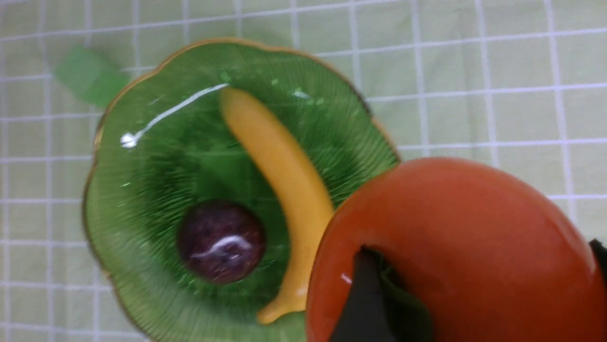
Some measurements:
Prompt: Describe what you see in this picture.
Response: A large, blurry red-orange object with a green part is close to the camera, over a green bowl holding a yellow banana and a dark purple round fruit, on a pale checked cloth with a green block nearby.

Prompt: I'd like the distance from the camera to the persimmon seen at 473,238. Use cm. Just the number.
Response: 9.5

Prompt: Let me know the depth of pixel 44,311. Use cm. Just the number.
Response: 39.5

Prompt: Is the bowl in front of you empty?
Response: No, there is fruit in the bowl.

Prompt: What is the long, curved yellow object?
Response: A banana

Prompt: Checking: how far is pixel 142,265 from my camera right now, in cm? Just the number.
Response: 35.7

